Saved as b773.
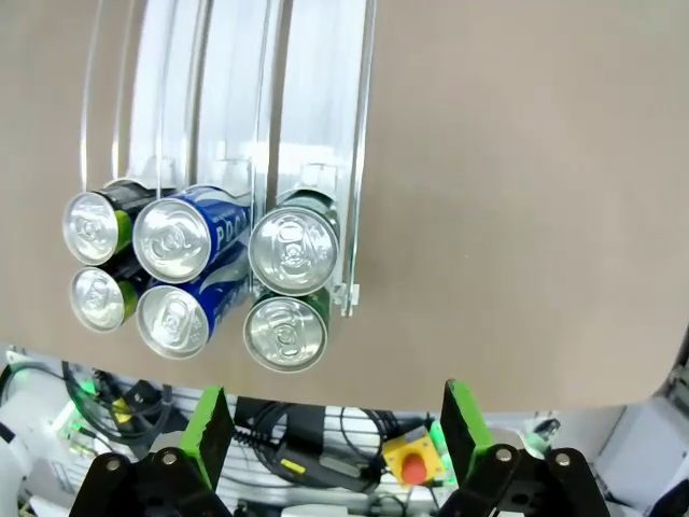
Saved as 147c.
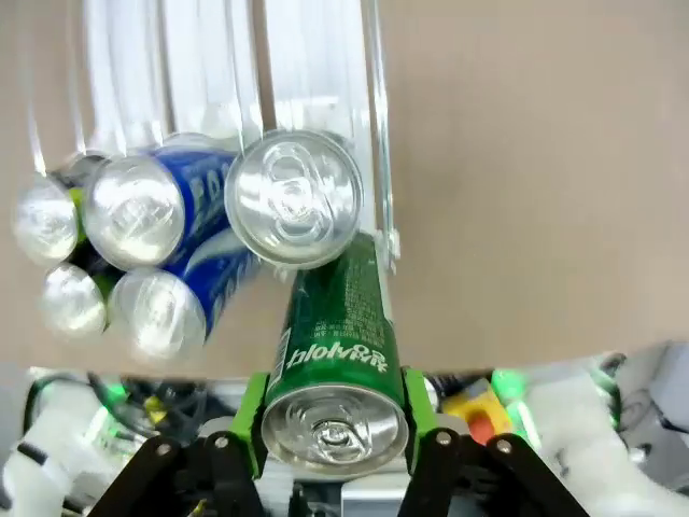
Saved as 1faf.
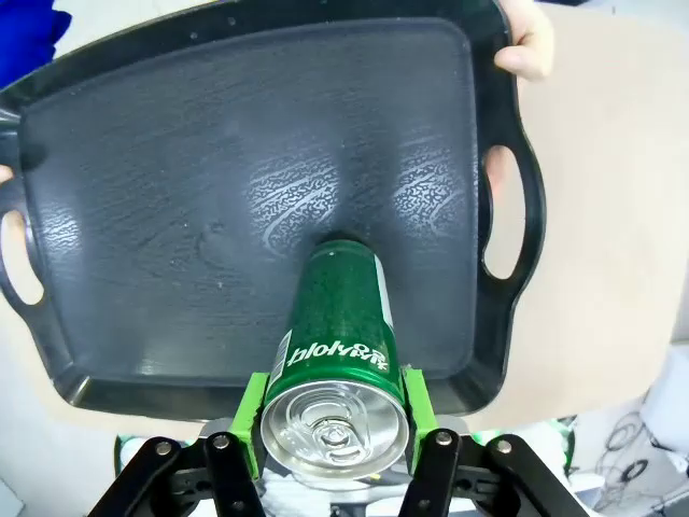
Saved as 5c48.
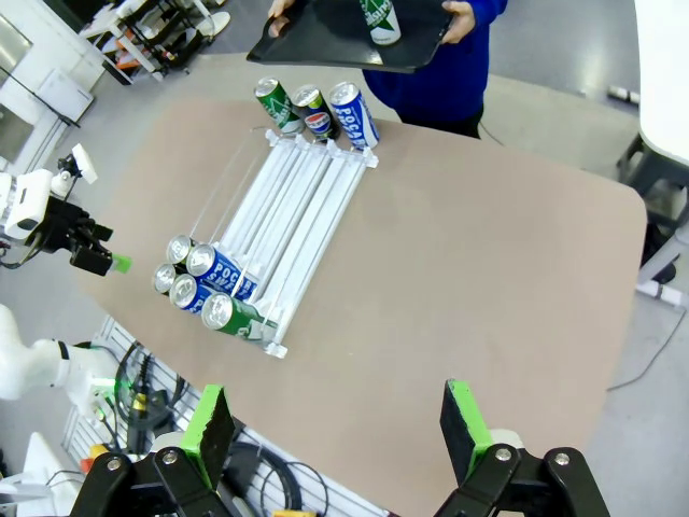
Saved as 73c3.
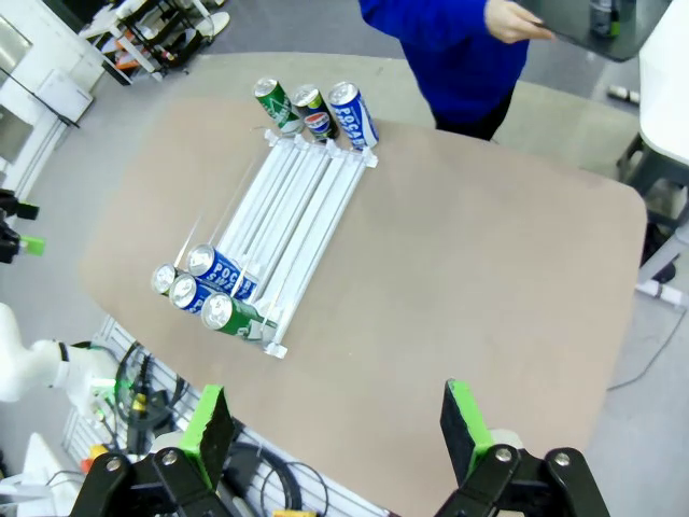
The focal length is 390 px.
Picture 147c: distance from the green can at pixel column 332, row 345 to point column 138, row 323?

The distance is about 0.105 m.

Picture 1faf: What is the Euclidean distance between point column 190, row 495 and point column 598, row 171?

My estimate is 0.508 m.

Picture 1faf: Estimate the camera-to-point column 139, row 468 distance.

It's 0.083 m away.

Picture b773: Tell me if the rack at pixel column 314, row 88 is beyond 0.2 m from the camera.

yes

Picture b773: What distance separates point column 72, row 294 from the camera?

Point column 72, row 294 sits about 0.243 m away.

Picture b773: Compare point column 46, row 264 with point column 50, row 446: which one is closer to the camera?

Point column 46, row 264, I think.

